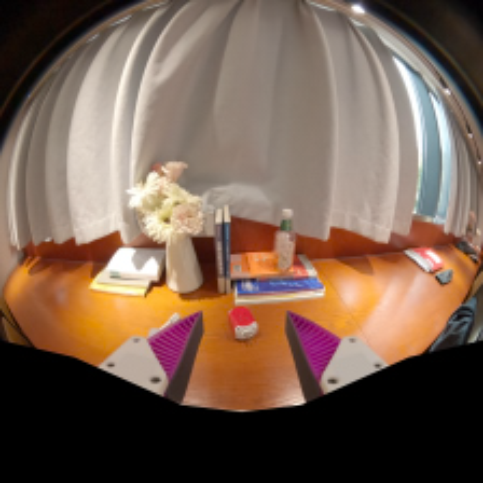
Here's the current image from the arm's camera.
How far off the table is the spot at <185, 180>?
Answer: About 12.9 inches.
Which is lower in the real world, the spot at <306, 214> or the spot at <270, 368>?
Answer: The spot at <270, 368>.
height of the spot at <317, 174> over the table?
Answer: About 14.3 inches.
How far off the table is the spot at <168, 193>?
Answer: About 12.5 inches.
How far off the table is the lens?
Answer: About 16.1 inches.
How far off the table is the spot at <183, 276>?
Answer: About 2.4 inches.
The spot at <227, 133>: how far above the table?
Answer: About 19.0 inches.
